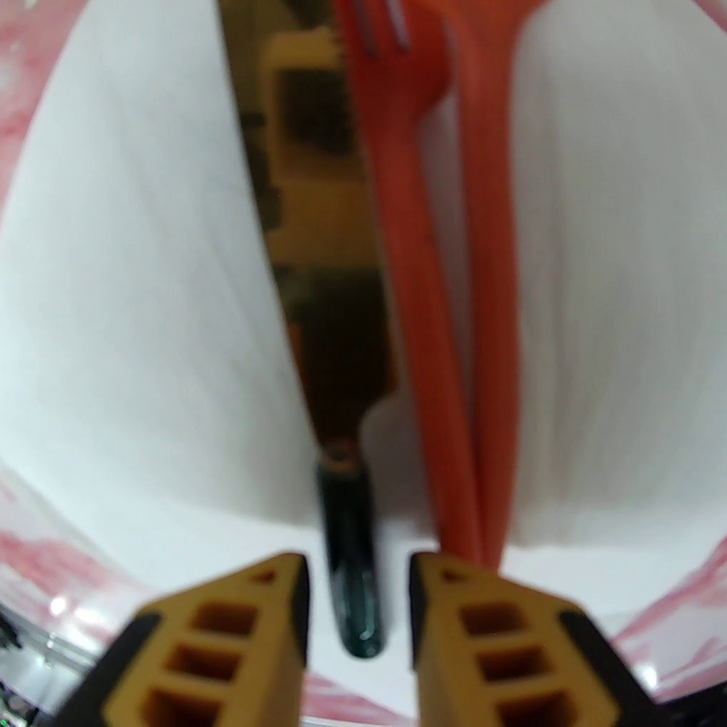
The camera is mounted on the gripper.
Q: Answer left or right: which side of the orange handle located at [494, 284] is the hand on in the photo?
A: left
Q: Which is it in the photo: is the orange fork located at [409, 234] to the left or to the right of the white paper napkin located at [146, 298]?
A: right
Q: Taking the knife located at [331, 341] as reference, does the white paper napkin located at [146, 298] lie to the right or left of it in the picture?
A: left
